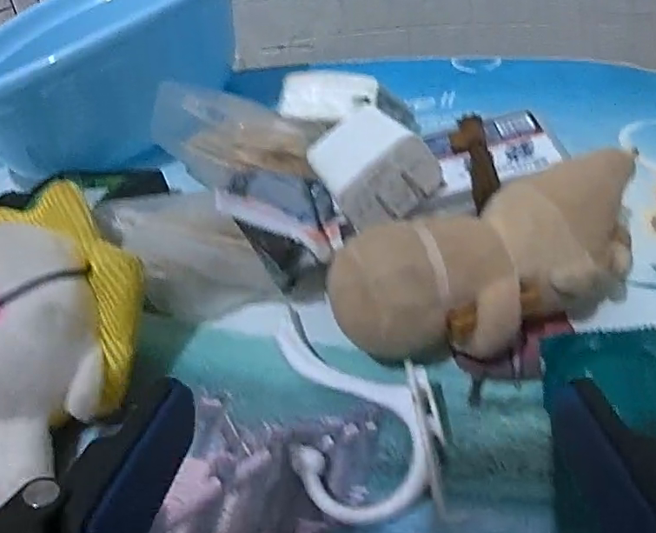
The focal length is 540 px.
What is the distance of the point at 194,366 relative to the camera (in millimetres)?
200

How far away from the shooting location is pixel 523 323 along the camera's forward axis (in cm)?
18.3

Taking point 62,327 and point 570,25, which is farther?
point 570,25

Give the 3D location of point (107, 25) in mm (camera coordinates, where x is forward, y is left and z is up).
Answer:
(396, 194, 201)

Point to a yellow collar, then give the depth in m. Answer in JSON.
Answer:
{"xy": [117, 289], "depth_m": 0.177}

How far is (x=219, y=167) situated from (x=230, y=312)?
0.070 meters

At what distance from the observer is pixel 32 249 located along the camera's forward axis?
6.82 inches

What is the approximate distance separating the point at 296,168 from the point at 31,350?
0.447 ft

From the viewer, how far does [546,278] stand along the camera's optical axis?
0.155 meters

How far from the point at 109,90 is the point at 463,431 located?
0.788 feet

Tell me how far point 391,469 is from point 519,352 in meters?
0.060

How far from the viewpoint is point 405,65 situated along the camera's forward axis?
13.29 inches

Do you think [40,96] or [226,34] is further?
[226,34]

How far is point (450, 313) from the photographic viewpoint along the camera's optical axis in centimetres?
15.6

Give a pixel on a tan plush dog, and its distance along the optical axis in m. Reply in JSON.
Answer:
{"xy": [486, 260], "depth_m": 0.156}

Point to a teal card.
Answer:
(625,416)

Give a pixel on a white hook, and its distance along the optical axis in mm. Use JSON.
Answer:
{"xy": [420, 448], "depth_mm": 157}

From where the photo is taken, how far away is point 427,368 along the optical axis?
18.0 cm

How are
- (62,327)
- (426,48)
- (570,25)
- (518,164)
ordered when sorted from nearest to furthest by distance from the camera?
(62,327) → (518,164) → (570,25) → (426,48)

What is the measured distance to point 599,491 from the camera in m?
0.082

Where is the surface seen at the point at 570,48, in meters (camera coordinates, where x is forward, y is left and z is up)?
(0.712, -0.371, 0.336)
